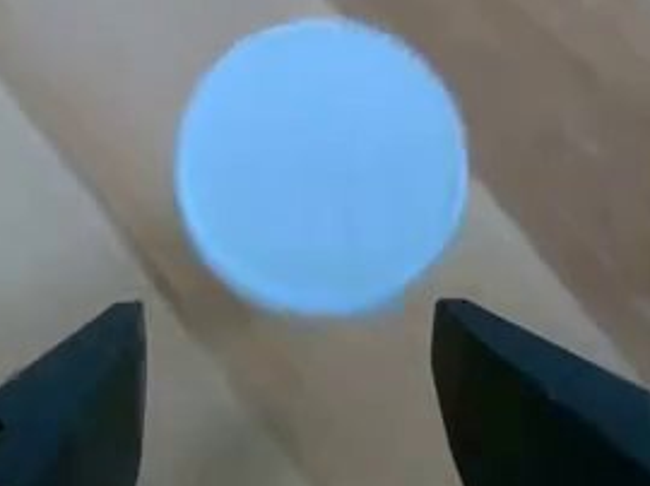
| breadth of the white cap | 27 millimeters |
